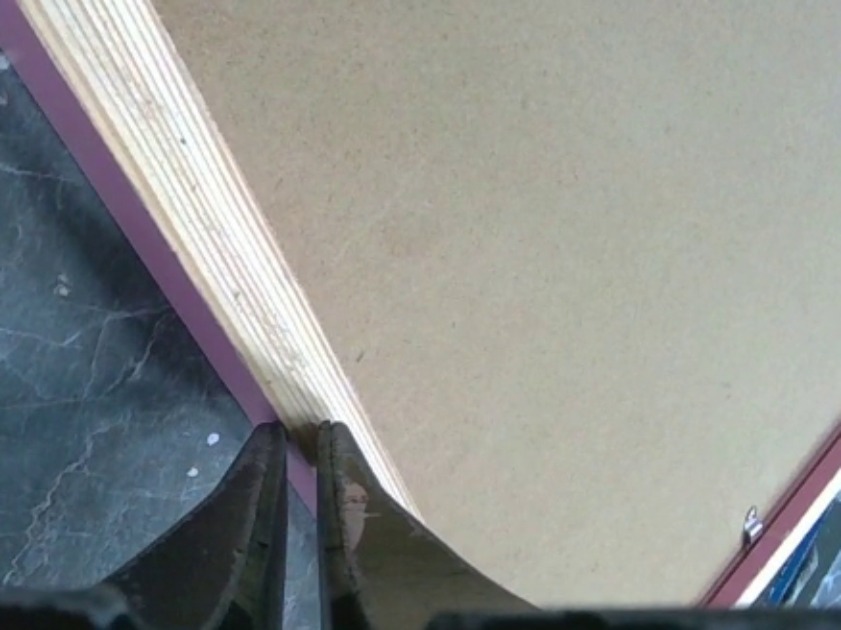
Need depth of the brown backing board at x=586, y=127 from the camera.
about 18.8 centimetres
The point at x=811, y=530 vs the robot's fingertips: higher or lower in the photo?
lower
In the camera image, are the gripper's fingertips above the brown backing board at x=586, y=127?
no
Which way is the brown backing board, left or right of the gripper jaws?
right
